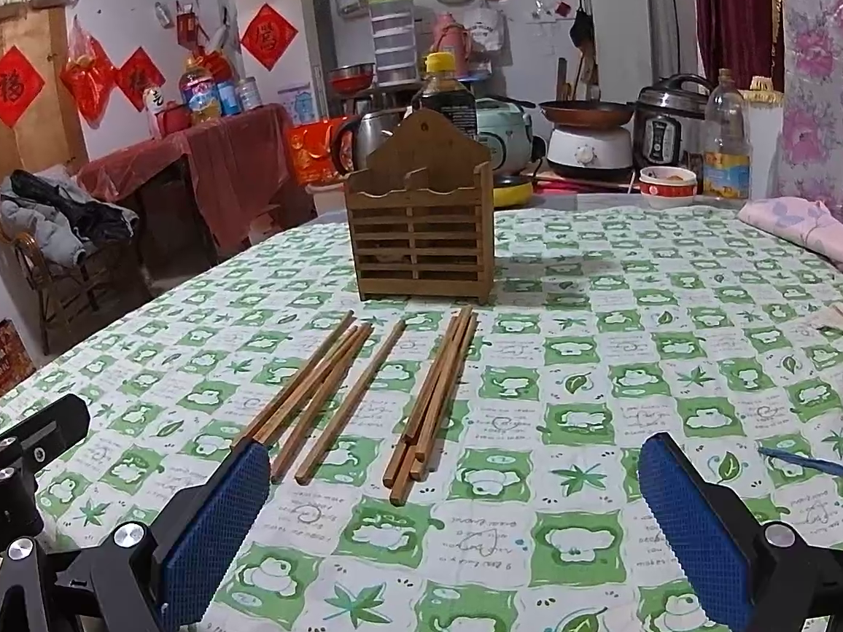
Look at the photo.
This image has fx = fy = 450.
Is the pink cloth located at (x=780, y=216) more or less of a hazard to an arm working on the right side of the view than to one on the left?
more
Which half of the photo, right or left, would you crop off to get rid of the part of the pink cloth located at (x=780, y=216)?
right
